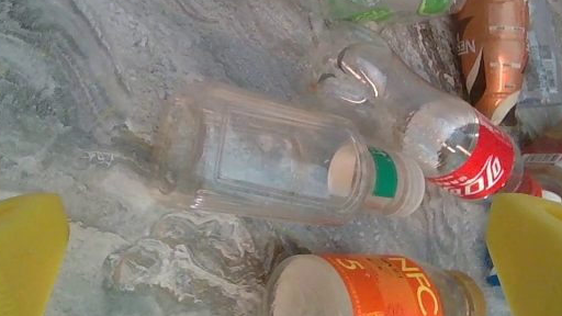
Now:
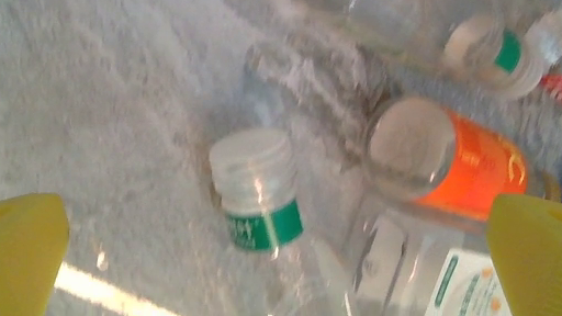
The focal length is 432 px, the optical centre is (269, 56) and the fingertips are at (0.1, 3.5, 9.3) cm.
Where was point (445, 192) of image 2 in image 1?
out of view
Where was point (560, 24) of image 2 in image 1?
[426, 122]
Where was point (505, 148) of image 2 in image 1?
[410, 278]
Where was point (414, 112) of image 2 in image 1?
[304, 277]
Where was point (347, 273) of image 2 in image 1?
out of view
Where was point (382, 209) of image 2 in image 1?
out of view
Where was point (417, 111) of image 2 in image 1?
[307, 275]
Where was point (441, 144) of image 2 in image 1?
[338, 313]
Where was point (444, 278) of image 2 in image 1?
out of view
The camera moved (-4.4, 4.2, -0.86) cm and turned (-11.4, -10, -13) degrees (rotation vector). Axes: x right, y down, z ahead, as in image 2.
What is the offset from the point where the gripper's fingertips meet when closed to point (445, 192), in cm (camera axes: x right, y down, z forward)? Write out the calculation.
In image 1: out of view, so can't triangulate
Depth ≈ 22.3 cm
Right of the camera = (x − centre x) × depth ÷ focal length = (445 − 269) × 22.3 ÷ 432 = 9.1 cm
Down from the camera = (y − centre y) × depth ÷ focal length = (192 − 56) × 22.3 ÷ 432 = 7.0 cm
Offset = (right, down, depth) − fingertips = (9.1, 7.0, 22.3) − (0.1, 3.5, 9.3) = (9.0, 3.5, 13.0) cm
Between the fingers? no
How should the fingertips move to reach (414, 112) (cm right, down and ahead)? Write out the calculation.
In image 1: (304, 277)
Lens distortion: small
Without the rotation = (304, 277) rotated by (11.4, 10, 13) degrees = (337, 191)
Parallax in y = 191 − 112 = 79 px
Pixels from centre = 191 − 56 = 135 px
Depth = (focal length × move down − pixels from centre × move ahead) ÷ parallax = (432 × 4.2 − 135 × (-0.86)) ÷ 79 = (1814.4 − (-116.1)) ÷ 79 = 1930.5 ÷ 79 = 24.4 cm
Right of the camera = (x − centre x) × depth ÷ focal length = (414 − 269) × 24.4 ÷ 432 = 8.2 cm
Down from the camera = (y − centre y) × depth ÷ focal length = (112 − 56) × 24.4 ÷ 432 = 3.2 cm
Offset = (right, down, depth) − fingertips = (8.2, 3.2, 24.4) − (0.1, 3.5, 9.3) = (8.1, -0.3, 15.1) cm
Between the fingers? no
